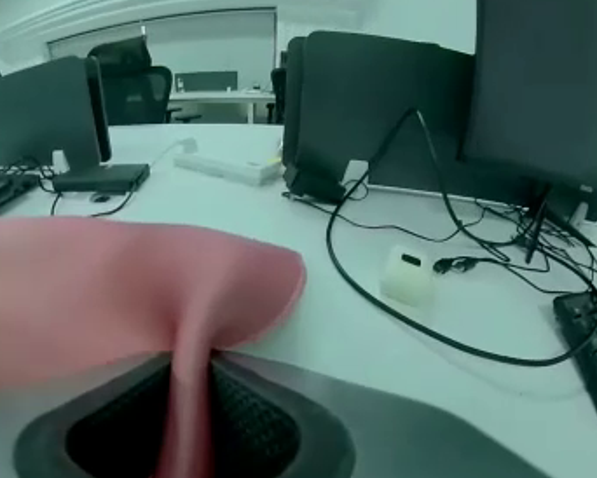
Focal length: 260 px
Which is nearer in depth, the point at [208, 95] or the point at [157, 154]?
point at [157, 154]

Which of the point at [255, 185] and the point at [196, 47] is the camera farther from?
point at [196, 47]

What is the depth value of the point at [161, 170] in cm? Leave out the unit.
48.8

